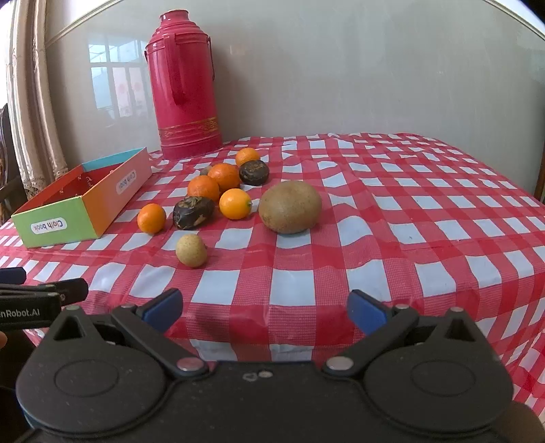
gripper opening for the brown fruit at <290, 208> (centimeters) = 5.6
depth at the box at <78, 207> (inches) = 9.1
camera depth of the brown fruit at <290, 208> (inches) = 8.3
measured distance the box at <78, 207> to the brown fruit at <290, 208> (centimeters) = 23.7
